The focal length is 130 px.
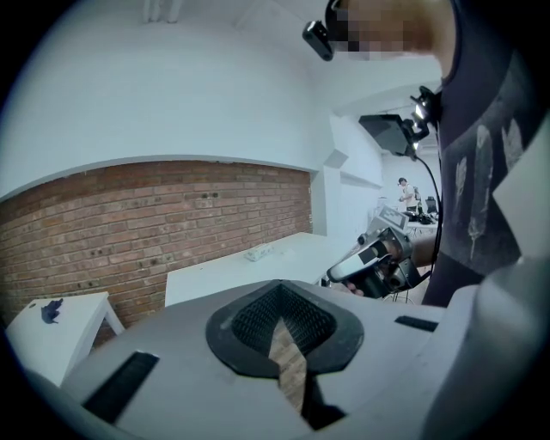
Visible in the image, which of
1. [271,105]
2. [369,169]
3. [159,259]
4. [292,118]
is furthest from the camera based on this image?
[369,169]

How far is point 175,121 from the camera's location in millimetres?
494

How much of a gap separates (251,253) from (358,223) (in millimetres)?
2694

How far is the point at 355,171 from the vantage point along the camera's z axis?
200.3 centimetres

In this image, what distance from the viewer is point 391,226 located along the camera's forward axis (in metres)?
0.181

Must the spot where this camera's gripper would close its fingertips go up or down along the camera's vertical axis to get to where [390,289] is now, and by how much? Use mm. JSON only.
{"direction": "down", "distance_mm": 72}

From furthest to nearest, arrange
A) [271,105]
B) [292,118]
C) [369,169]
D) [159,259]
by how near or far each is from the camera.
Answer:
[369,169]
[292,118]
[271,105]
[159,259]

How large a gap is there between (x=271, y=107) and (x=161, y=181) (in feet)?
3.218

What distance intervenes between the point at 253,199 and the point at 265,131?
0.528 metres

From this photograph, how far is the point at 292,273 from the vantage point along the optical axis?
593 mm

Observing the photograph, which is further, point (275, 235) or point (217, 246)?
point (275, 235)

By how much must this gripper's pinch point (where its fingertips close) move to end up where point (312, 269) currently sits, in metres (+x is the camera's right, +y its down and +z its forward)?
(0.167, 0.201, 0.500)

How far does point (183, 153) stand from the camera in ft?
1.812

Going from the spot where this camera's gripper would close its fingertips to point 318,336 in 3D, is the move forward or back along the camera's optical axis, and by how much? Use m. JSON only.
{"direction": "back", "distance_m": 0.047}

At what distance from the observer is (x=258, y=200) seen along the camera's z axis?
102.1cm

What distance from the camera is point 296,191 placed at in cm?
129.2

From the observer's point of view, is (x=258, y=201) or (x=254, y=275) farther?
(x=258, y=201)

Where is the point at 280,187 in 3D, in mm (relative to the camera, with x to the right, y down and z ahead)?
(31, -279, 1162)

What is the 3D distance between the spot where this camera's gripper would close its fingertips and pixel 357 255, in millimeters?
131

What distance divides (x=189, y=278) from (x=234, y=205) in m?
0.543

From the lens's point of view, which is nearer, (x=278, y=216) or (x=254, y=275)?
(x=254, y=275)

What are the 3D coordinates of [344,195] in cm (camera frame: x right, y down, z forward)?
(112.8, -38.6, 203.1)

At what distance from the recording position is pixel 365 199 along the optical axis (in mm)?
2942

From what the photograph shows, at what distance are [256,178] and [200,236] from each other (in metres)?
0.595

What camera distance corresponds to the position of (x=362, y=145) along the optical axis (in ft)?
7.729

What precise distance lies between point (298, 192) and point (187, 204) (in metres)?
1.004

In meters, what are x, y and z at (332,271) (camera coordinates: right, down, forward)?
(0.081, 0.078, 0.177)
